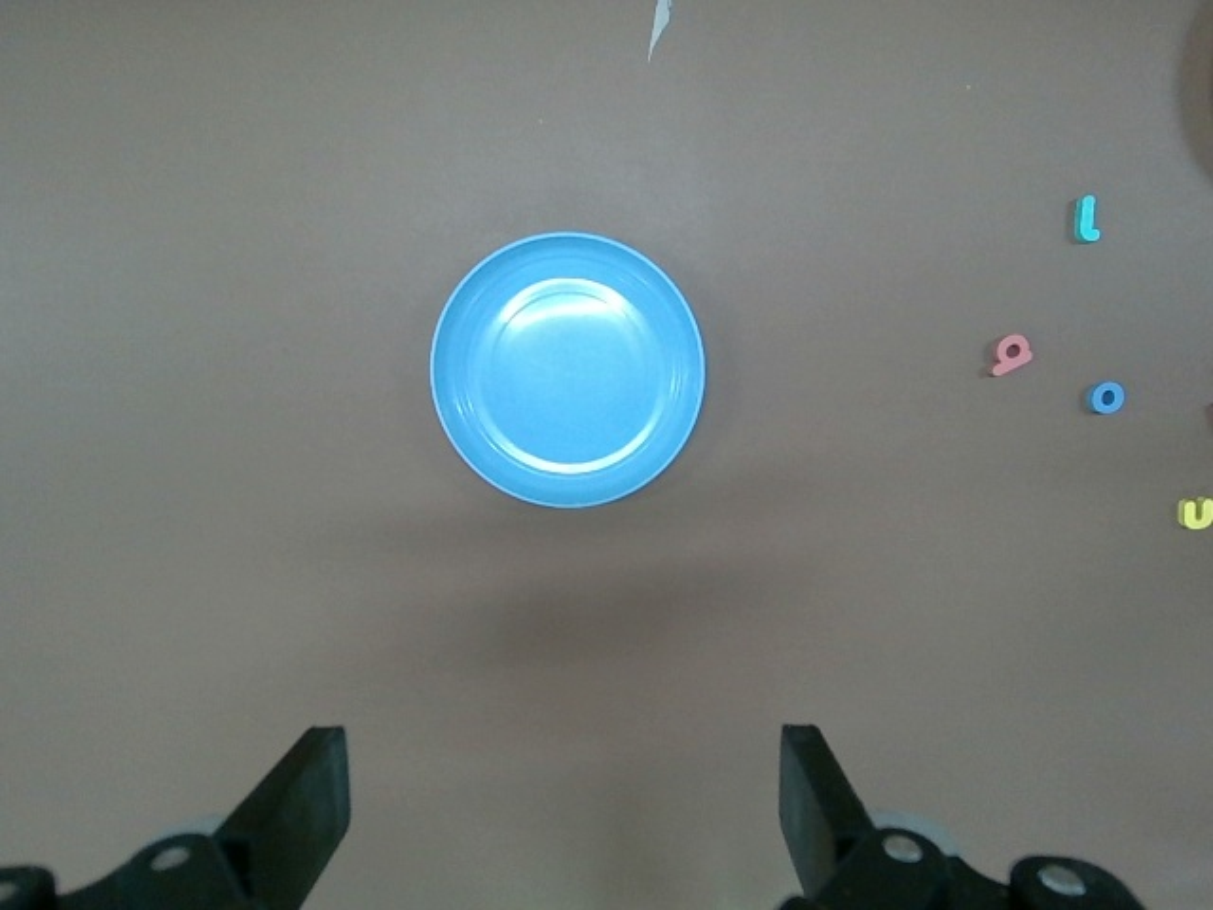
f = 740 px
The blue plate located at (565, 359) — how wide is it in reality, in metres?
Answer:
Probably around 0.197 m.
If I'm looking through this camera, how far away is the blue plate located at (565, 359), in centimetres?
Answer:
54.1 cm from the camera.
